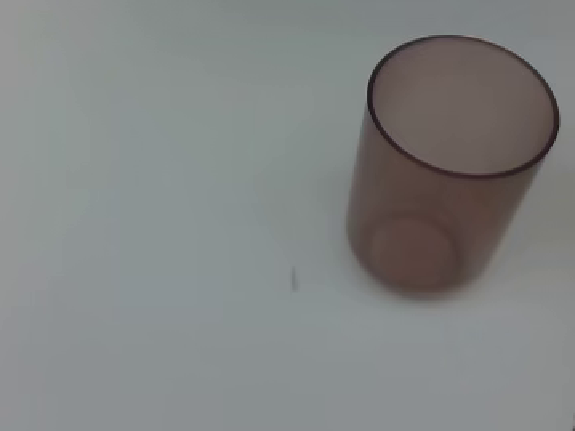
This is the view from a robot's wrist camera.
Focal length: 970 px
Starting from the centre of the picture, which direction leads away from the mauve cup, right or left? left
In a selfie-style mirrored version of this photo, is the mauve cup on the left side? yes
